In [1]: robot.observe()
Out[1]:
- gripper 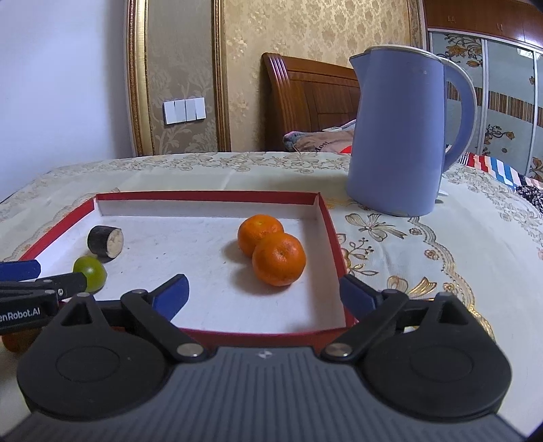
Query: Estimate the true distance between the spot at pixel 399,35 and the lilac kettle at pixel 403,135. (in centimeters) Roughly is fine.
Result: 244cm
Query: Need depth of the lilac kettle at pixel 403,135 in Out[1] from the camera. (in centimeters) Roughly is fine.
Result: 28cm
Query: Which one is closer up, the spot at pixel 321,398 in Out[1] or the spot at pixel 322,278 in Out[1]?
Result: the spot at pixel 321,398 in Out[1]
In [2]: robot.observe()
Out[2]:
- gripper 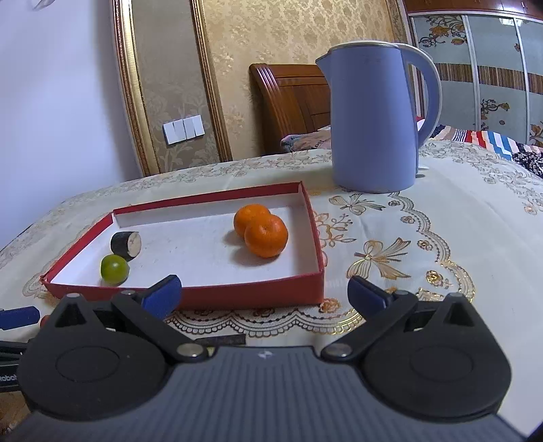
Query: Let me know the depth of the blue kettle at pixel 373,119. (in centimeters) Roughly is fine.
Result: 32cm
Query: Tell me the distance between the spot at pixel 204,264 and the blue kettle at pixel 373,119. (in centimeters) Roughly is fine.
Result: 30cm
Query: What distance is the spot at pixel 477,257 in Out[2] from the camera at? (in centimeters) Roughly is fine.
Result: 18cm
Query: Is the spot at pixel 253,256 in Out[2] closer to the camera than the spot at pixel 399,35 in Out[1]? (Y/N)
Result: Y
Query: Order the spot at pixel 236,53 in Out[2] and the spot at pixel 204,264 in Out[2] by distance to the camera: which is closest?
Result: the spot at pixel 204,264 in Out[2]
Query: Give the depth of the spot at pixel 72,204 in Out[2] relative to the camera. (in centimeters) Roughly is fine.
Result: 63cm
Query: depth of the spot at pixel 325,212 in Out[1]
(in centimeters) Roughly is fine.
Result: 26cm
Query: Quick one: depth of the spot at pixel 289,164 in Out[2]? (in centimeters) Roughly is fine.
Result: 56cm
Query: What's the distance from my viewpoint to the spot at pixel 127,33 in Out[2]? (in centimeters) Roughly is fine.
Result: 70cm
